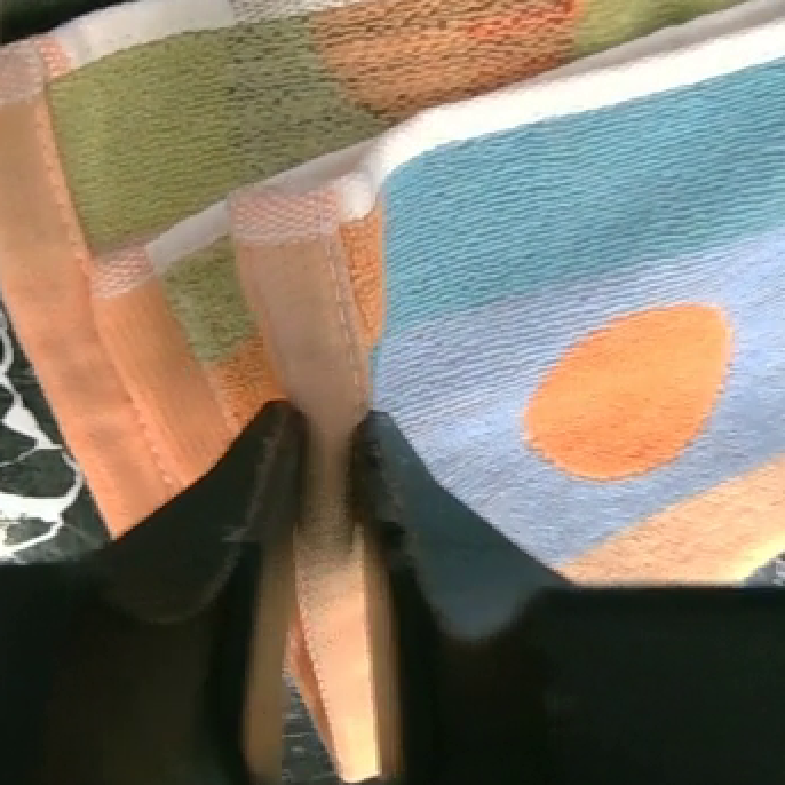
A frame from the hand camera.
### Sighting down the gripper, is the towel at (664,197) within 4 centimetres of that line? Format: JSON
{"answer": false}

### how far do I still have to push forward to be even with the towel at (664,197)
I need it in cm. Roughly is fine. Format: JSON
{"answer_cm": 4}

